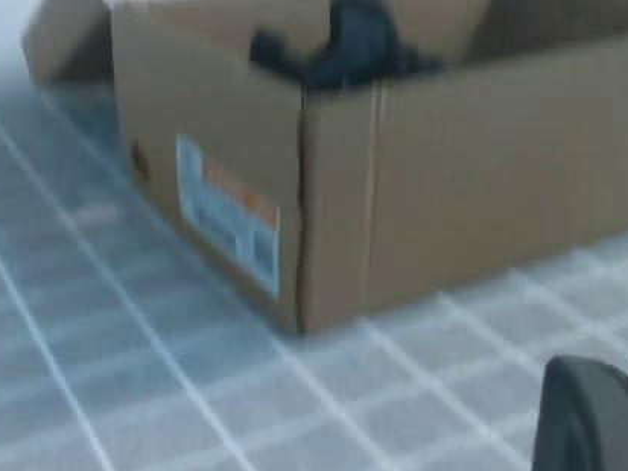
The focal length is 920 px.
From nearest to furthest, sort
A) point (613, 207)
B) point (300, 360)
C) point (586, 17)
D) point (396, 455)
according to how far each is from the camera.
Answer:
1. point (396, 455)
2. point (300, 360)
3. point (613, 207)
4. point (586, 17)

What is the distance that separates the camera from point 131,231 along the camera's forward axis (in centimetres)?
53.7

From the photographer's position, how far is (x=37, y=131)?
0.681 meters

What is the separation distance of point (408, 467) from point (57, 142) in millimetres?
406

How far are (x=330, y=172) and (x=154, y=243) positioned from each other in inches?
6.45

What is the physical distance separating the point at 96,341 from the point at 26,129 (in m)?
0.302

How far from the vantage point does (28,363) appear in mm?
417

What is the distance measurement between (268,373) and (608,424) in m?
0.329

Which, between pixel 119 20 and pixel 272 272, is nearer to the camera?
pixel 272 272

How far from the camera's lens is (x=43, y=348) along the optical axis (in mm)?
429

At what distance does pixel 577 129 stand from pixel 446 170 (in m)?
0.083

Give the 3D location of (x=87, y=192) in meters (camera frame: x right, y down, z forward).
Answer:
(-0.145, -0.028, 0.586)

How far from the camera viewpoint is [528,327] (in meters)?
0.454

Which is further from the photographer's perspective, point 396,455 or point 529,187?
point 529,187

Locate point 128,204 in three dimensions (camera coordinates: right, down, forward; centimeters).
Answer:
(-11.6, -2.0, 57.1)

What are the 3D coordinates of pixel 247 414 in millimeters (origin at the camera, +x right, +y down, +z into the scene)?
(-28, 76, 388)

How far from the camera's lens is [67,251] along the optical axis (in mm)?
515

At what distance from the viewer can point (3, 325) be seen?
44.5 centimetres

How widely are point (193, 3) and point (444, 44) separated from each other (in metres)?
0.201

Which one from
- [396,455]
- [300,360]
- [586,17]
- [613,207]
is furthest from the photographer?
[586,17]

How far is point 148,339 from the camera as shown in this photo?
43.7cm

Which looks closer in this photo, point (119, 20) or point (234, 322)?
point (234, 322)

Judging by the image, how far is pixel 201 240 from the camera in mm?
505
